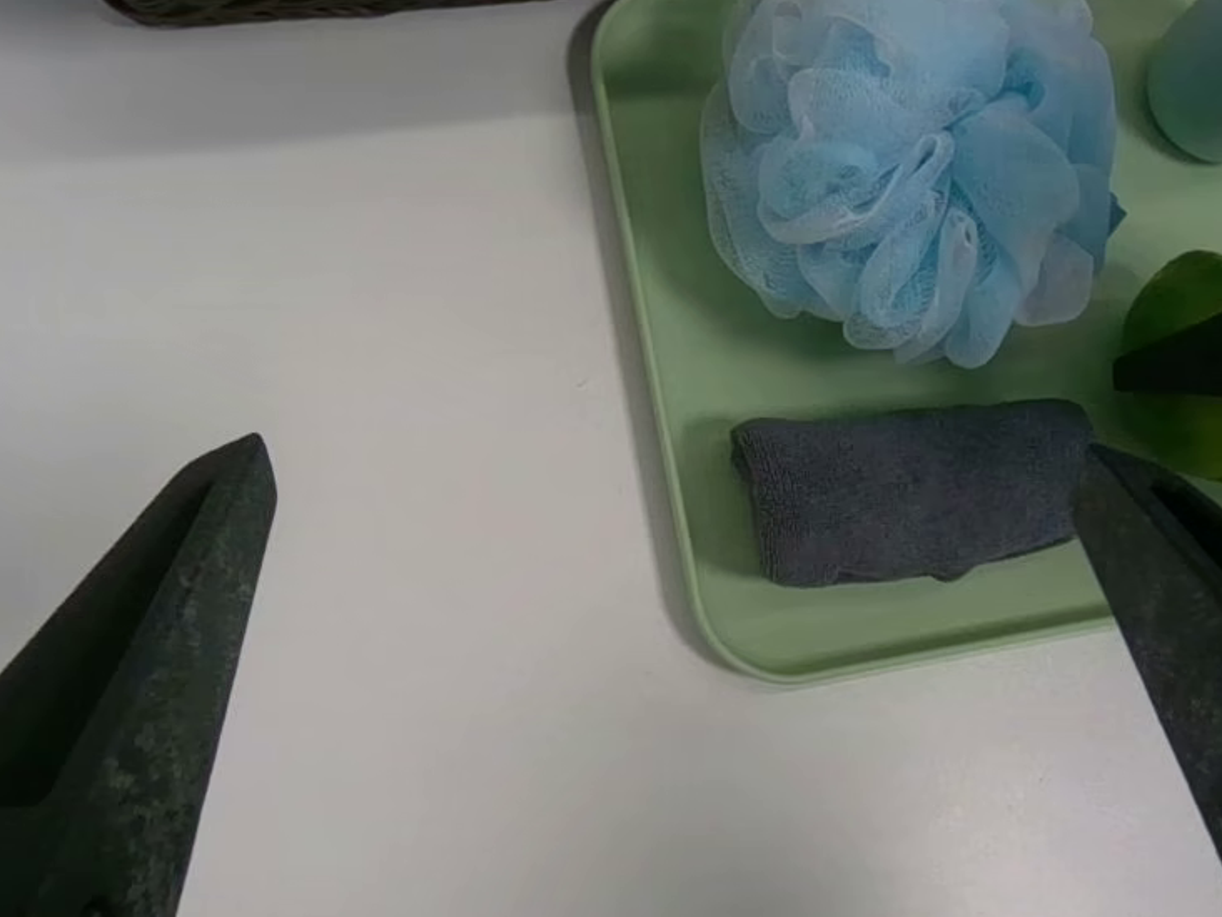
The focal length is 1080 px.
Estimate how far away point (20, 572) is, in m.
0.349
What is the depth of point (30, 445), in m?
0.357
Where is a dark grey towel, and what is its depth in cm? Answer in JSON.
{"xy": [922, 491], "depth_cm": 34.4}
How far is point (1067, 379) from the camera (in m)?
0.415
